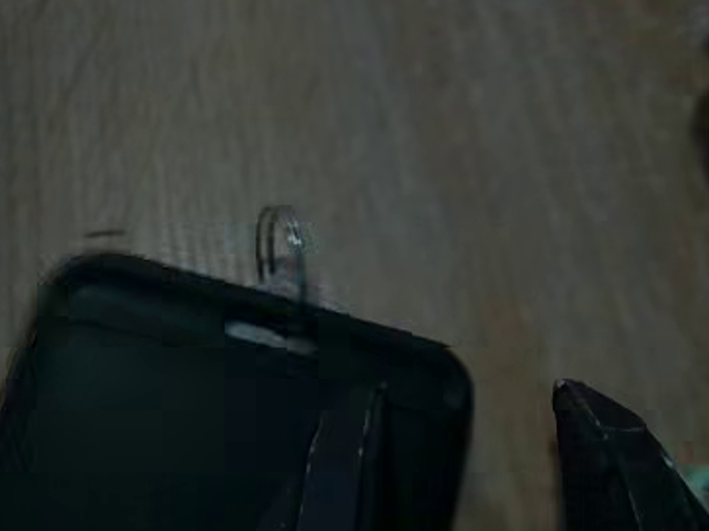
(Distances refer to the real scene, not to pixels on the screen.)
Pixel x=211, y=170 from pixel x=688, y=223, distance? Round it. 0.09 m
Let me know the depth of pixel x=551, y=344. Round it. 0.13 m
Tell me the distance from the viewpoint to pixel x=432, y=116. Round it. 0.15 m
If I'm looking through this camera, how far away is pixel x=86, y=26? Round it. 0.16 m
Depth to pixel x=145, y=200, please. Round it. 0.14 m
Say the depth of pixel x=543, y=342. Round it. 0.13 m
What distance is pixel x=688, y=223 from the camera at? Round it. 0.14 m
